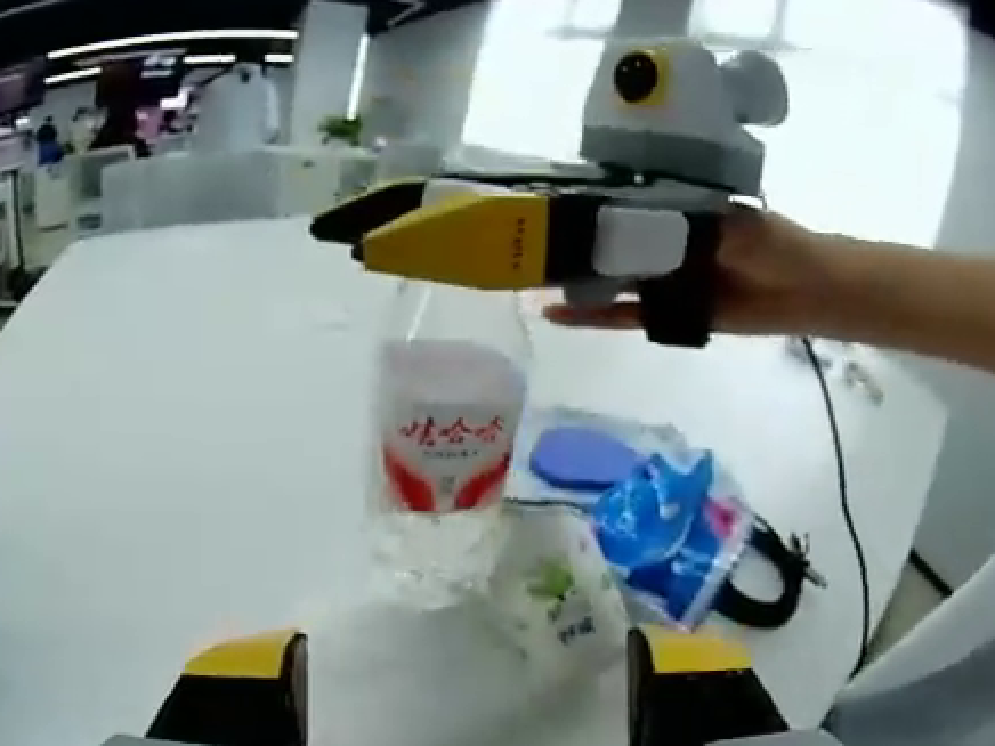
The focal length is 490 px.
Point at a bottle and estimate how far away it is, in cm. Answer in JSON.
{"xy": [457, 345], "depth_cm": 14.4}
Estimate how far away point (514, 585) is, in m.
0.221
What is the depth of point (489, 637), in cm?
24.8
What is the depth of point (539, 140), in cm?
327.1
